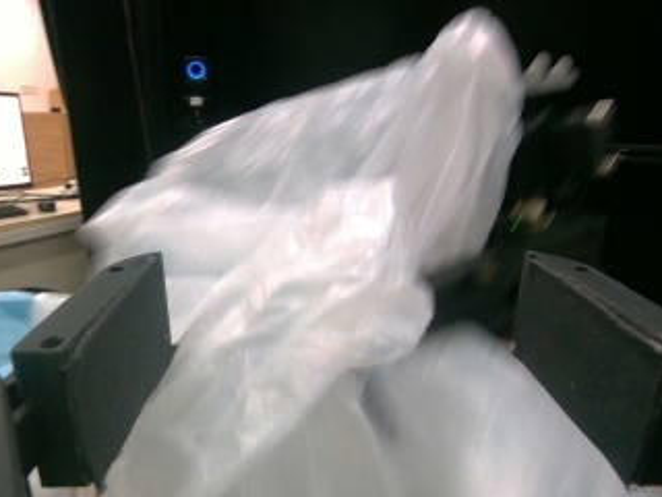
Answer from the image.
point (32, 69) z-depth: 314.0 centimetres
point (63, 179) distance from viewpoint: 204.1 centimetres
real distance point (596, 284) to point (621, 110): 112.1 centimetres
